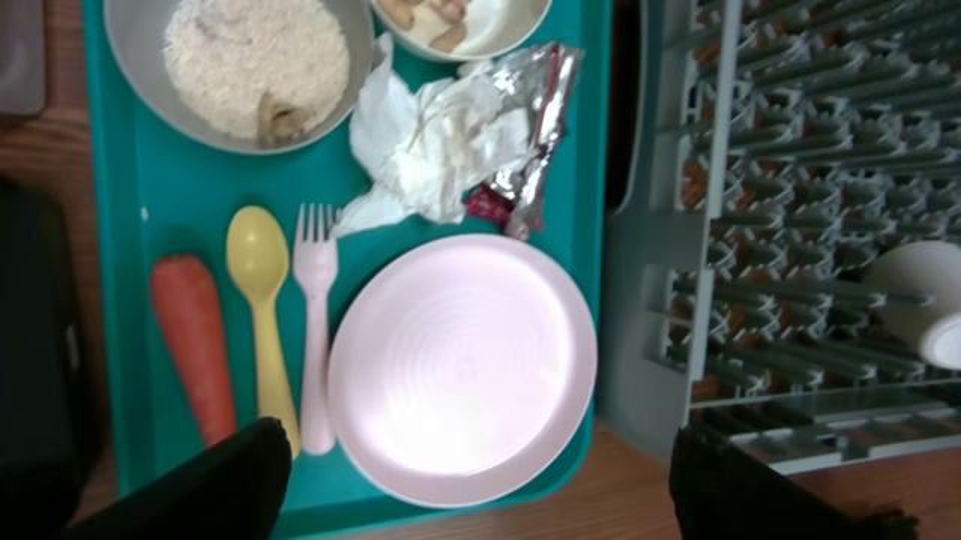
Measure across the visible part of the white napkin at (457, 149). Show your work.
True size ≈ 9.7 cm
Opposite edges: (350, 133), (525, 160)
Size in pixels = √((525 - 350)² + (160 - 133)²) = 177 px
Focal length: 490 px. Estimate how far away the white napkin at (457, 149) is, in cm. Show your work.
Distance from the camera = focal length × true size / size in pixels = 490 × 9.7 / 177 = 26.9 cm
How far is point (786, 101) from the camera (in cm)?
39.1
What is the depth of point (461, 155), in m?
0.289
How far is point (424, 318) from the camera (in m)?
0.327
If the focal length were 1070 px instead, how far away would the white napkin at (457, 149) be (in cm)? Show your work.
Distance from the camera = focal length × true size / size in pixels = 1070 × 9.7 / 177 = 58.6 cm
